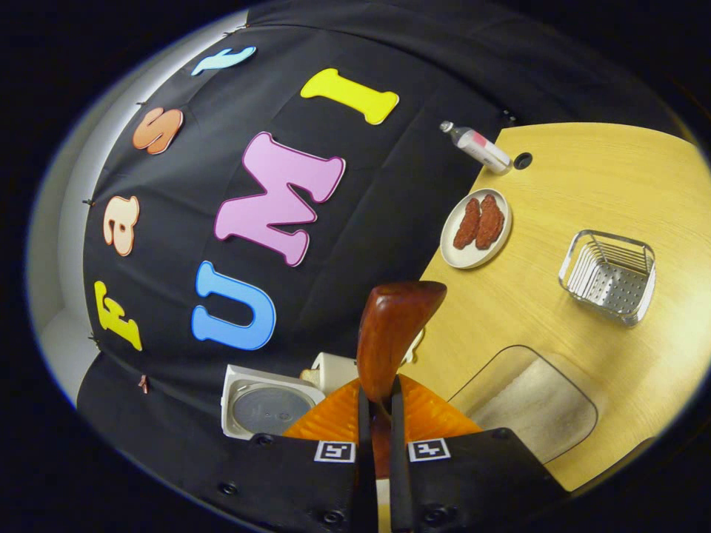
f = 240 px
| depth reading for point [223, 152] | 56.3 centimetres |
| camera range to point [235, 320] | 72.8 centimetres |
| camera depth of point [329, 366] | 62.2 centimetres |
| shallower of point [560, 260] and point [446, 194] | point [560, 260] |
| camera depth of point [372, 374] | 9.9 centimetres |
